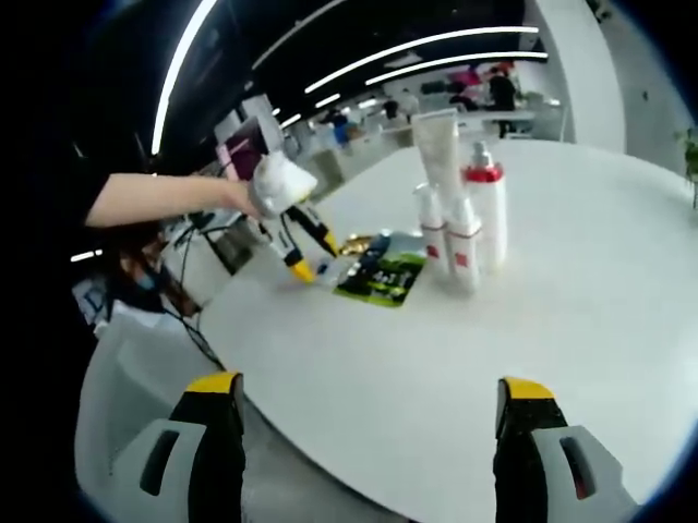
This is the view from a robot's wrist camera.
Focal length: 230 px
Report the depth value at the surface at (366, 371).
21.8 cm
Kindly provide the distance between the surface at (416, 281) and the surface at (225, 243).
173.2 cm
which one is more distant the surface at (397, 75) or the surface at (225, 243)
the surface at (397, 75)
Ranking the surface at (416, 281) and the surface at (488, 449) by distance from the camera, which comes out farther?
the surface at (416, 281)
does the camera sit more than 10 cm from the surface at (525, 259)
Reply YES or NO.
YES
